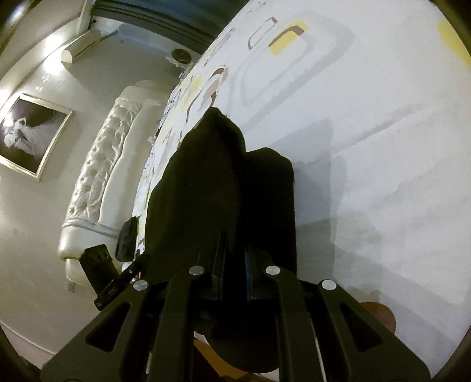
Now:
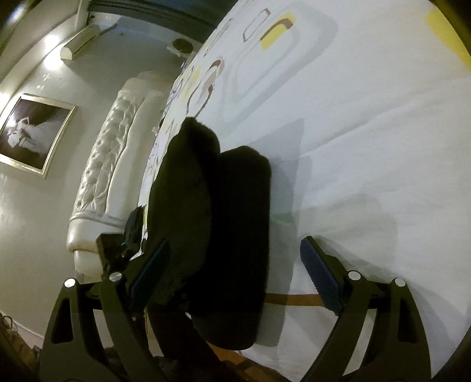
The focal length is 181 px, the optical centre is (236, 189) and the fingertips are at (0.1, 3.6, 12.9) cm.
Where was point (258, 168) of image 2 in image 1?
[284, 171]
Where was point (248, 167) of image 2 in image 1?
[273, 169]
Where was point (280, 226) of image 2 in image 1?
[310, 233]
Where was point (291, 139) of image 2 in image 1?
[315, 141]
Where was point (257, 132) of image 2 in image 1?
[274, 135]
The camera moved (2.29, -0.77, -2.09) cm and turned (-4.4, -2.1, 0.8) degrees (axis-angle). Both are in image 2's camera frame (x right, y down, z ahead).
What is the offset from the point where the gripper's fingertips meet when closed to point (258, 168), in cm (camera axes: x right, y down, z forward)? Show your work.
In image 1: (284, 171)
Lens distortion: small
With the camera's turn undone = (284, 171) rotated by (4.4, 2.1, -0.8) degrees = (291, 156)
Disparity in x = 291 - 258 = 33 px
Pixels from centre = 291 - 236 = 55 px
Depth = (focal length * move right - pixels from centre * move ahead) / disparity = (181 * 2.29 - 55 * (-2.09)) / 33 = (414.49 - (-114.95)) / 33 = 529.44 / 33 = 16.0 cm
Right of the camera = (x - centre x) * depth / focal length = (258 - 236) * 16.0 / 181 = 1.9 cm
Down from the camera = (y - centre y) * depth / focal length = (168 - 189) * 16.0 / 181 = -1.9 cm
From the fingertips = (right, down, depth) - fingertips = (1.9, -1.9, 16.0) - (0.1, 3.6, 12.9) = (1.8, -5.5, 3.1) cm
Between the fingers? no
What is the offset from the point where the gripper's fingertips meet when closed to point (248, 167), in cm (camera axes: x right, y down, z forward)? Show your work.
In image 1: (273, 169)
Lens distortion: small
With the camera's turn undone = (273, 169) rotated by (4.4, 2.1, -0.8) degrees = (280, 154)
Disparity in x = 280 - 248 = 32 px
Pixels from centre = 280 - 236 = 44 px
Depth = (focal length * move right - pixels from centre * move ahead) / disparity = (181 * 2.29 - 44 * (-2.09)) / 32 = (414.49 - (-91.96)) / 32 = 506.45 / 32 = 15.8 cm
Right of the camera = (x - centre x) * depth / focal length = (248 - 236) * 15.8 / 181 = 1.0 cm
Down from the camera = (y - centre y) * depth / focal length = (167 - 189) * 15.8 / 181 = -1.9 cm
From the fingertips = (right, down, depth) - fingertips = (1.0, -1.9, 15.8) - (0.1, 3.6, 12.9) = (0.9, -5.5, 2.9) cm
Between the fingers? no
